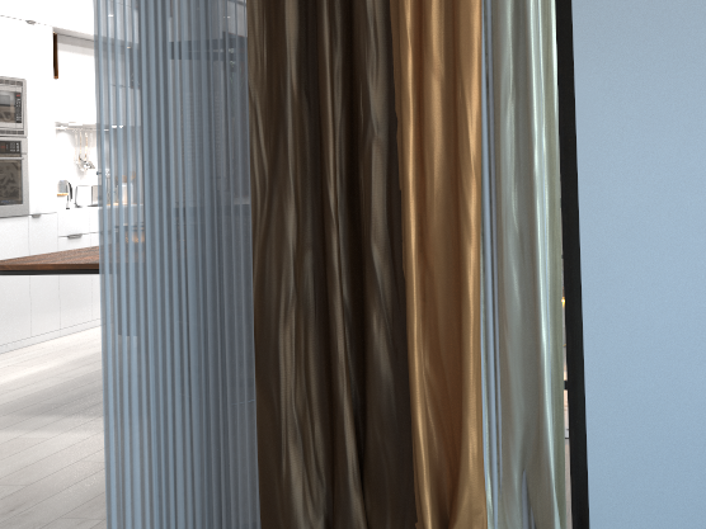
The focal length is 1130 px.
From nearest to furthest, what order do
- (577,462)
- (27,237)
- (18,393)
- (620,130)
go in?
(620,130), (577,462), (18,393), (27,237)

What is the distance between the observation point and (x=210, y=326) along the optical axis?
3.24 meters

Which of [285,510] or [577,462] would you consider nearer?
[285,510]

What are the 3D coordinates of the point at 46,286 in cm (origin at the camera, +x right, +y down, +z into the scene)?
(-229, 15, 877)

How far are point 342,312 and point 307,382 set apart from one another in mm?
212

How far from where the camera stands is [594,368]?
9.81 feet

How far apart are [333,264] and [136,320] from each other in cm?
68

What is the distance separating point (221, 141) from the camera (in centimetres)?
318

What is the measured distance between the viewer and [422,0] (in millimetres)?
2941

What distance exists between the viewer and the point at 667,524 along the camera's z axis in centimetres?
297

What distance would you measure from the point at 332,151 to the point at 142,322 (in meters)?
0.78

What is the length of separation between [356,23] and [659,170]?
90cm

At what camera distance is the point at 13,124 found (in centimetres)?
829

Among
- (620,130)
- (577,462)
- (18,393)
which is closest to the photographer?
(620,130)

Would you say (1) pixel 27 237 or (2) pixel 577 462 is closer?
(2) pixel 577 462

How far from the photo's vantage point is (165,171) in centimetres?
326

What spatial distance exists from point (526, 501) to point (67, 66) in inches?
288

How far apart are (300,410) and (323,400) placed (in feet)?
0.23

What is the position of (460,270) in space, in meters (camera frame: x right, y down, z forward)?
(0.28, 0.02, 2.92)

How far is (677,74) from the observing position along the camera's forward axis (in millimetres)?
2852

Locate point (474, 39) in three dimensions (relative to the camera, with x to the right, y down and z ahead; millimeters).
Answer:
(314, -584, 2880)

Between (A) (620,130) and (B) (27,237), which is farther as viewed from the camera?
(B) (27,237)

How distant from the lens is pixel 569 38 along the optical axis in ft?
10.3
